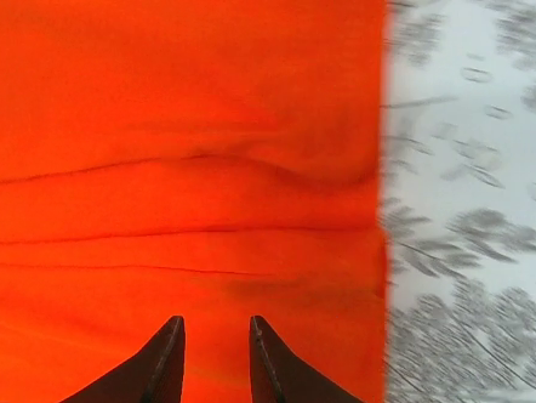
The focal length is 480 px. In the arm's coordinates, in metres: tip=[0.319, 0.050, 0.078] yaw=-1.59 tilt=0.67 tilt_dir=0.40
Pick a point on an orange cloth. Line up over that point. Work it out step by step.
Orange cloth: at (80, 155)
Going straight down, the gripper lands at: (261, 273)
Gap right in the picture ≈ -0.085 m
Gap up in the picture ≈ 0.048 m
Picture right, in the arm's axes = (cos(yaw), sin(yaw)) = (cos(-1.59), sin(-1.59)) = (-0.019, -1.000)
Picture up, in the arm's axes = (-sin(yaw), cos(yaw)) = (1.000, -0.019)
Move = gap right × picture right + gap up × picture up = -0.085 × (-0.019, -1.000) + 0.048 × (1.000, -0.019) = (0.050, 0.084) m
New position = tip + move = (0.319, 0.050) + (0.050, 0.084) = (0.369, 0.134) m
Length of the move = √(0.050² + 0.084²) = 0.098 m
Lined up already (within 0.02 m)? 0.098 ≥ 0.02, so no
